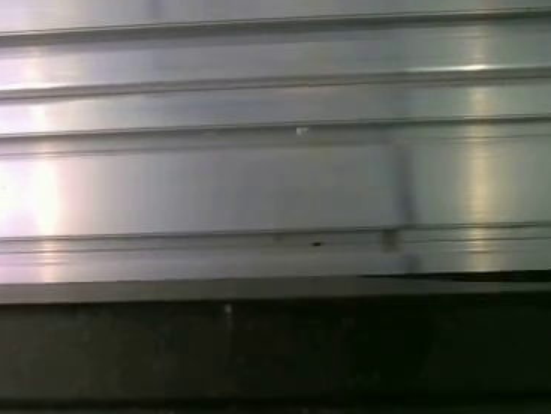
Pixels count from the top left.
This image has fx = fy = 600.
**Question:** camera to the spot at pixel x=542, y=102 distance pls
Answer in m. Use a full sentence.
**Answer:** Measured from the camera, the spot at pixel x=542, y=102 is 0.24 m away.

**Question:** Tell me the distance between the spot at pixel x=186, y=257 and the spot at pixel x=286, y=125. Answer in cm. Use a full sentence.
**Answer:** A string stretched from the spot at pixel x=186, y=257 to the spot at pixel x=286, y=125 would measure 7 cm.

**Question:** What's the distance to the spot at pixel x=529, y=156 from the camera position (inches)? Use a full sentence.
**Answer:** The spot at pixel x=529, y=156 sits 9 in from the camera.

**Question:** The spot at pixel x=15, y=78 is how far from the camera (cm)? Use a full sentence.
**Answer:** Relative to the camera, the spot at pixel x=15, y=78 sits at a depth of 23 cm.

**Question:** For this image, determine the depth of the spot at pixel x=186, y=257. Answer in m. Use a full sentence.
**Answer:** The camera is separated from the spot at pixel x=186, y=257 by 0.24 m.

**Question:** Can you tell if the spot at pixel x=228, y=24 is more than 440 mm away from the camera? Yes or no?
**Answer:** no

